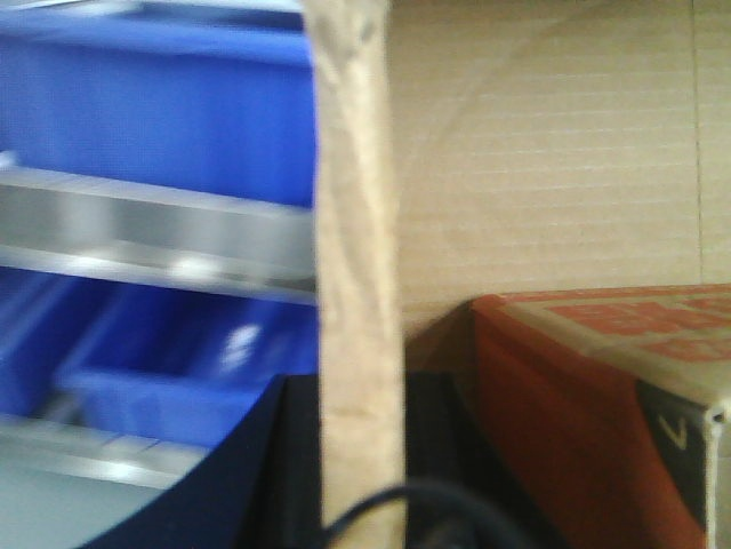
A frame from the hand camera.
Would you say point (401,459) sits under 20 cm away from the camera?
yes
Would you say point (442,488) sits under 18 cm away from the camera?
yes
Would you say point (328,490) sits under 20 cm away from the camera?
yes
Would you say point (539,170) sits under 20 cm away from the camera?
no
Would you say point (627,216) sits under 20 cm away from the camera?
no
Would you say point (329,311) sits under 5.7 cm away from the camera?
no
